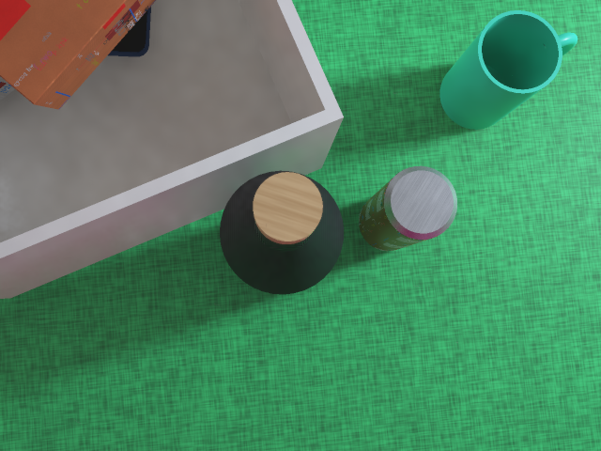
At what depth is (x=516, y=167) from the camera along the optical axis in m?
0.586

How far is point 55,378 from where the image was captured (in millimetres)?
545

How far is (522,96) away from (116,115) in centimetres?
35.0

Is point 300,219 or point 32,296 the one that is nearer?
point 300,219

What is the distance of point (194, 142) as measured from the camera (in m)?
0.570

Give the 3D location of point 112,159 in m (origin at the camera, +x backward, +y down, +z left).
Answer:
(-0.564, -0.060, 0.170)

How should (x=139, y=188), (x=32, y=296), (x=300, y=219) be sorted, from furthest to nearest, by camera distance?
1. (x=32, y=296)
2. (x=139, y=188)
3. (x=300, y=219)

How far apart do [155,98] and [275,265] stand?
293 mm

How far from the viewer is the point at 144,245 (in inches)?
22.08

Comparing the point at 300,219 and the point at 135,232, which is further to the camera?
the point at 135,232

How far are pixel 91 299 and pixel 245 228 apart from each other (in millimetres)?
271

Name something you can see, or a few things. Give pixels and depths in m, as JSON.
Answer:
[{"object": "can", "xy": [408, 209], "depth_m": 0.440}, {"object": "bottle", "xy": [283, 222], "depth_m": 0.267}, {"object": "mug", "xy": [511, 61], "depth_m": 0.561}]

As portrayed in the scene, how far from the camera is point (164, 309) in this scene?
1.823 ft

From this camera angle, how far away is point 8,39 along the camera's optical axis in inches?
15.12

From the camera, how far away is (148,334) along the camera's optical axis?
553mm

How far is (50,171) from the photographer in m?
0.560

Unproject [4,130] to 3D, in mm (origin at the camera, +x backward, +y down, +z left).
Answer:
(-562, -86, 267)

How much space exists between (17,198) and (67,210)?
0.045 m
